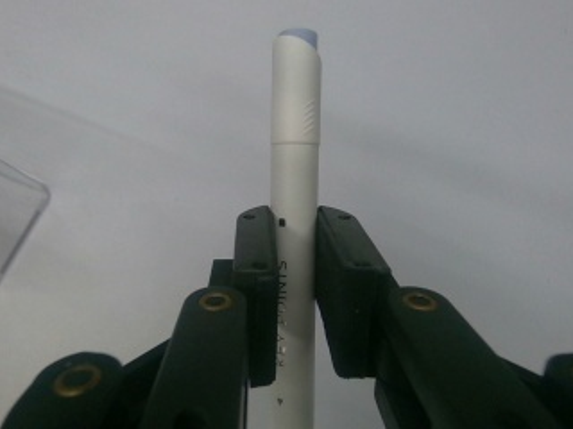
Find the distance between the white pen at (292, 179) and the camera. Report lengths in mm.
Maybe 88mm.
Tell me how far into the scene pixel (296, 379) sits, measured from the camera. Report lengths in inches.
3.5in or so.
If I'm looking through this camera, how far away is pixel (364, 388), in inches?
Estimated at 6.5in.
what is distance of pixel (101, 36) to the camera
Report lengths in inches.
Roughly 8.4in.
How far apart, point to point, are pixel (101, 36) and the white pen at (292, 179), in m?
I'd say 0.189m.
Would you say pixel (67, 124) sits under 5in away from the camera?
No
